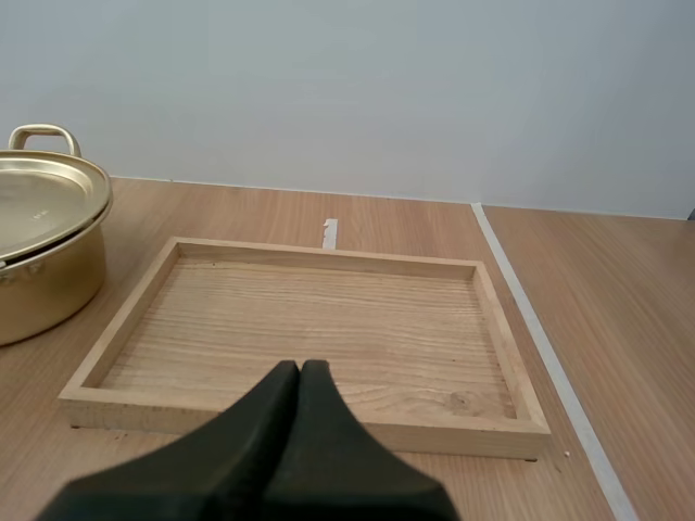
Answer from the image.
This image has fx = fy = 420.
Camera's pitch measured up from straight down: 55 deg
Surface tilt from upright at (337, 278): 88 deg
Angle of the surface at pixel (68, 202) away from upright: 82 deg
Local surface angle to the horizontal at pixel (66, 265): 74 deg
